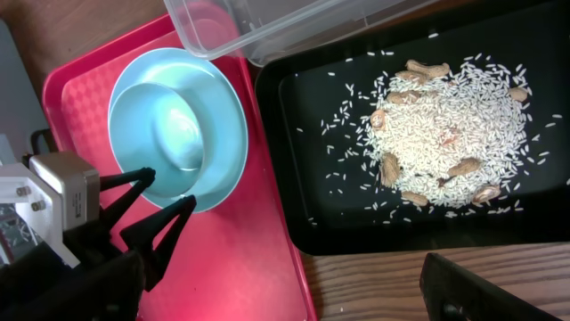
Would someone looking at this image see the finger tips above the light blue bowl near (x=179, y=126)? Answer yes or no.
No
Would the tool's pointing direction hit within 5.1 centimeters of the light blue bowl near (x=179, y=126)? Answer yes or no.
No
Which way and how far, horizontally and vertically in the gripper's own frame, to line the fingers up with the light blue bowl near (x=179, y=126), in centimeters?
12.1 left, then 3.3 down
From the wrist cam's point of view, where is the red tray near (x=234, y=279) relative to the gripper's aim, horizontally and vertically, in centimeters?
6.1 left, then 21.6 down
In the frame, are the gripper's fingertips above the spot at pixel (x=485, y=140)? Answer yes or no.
No
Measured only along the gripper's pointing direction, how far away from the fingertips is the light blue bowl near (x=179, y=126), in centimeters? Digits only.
24.9
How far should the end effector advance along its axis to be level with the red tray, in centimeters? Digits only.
19.5
